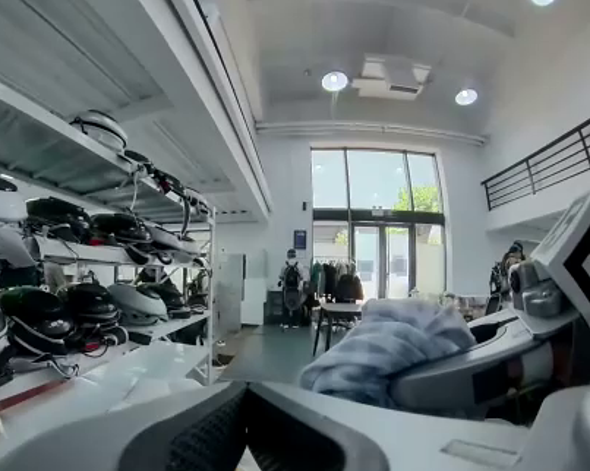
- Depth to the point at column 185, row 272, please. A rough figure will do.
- 16 ft.
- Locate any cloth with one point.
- column 384, row 344
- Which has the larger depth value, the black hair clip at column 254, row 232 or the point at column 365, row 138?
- I don't see a black hair clip.
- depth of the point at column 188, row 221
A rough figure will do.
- 4 ft.
